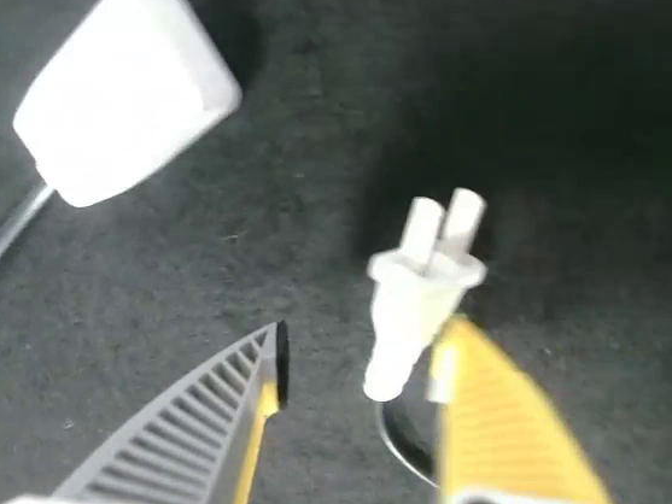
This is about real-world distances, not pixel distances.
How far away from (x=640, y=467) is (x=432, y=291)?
65 millimetres

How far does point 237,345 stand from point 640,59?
98 mm

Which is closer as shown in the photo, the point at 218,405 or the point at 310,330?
the point at 218,405

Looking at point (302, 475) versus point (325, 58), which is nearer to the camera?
point (325, 58)

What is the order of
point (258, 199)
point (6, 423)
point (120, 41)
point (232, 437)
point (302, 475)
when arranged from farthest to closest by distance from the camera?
1. point (6, 423)
2. point (302, 475)
3. point (258, 199)
4. point (120, 41)
5. point (232, 437)

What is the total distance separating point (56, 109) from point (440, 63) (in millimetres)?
93

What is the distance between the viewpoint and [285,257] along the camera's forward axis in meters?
0.145

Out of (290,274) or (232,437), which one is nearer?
(232,437)

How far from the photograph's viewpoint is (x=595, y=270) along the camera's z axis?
0.396ft

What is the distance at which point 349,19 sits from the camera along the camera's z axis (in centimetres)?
12.3

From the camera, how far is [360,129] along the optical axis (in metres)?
0.129

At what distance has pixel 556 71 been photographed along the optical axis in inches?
4.45

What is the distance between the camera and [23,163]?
0.549 ft

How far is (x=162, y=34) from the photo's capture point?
0.123 m

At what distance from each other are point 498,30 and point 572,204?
39 mm

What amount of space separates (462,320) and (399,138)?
4.5 cm

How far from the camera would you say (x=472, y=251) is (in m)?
0.129

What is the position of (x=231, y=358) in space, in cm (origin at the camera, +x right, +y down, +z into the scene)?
(-2.2, 2.2, 11.4)

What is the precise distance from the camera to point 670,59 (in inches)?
4.17

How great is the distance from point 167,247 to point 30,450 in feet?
0.382

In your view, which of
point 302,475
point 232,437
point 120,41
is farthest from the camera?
point 302,475

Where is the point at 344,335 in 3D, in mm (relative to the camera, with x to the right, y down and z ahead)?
(2, 22, 147)

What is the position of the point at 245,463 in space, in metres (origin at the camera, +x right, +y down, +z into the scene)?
(-0.016, 0.039, 0.099)
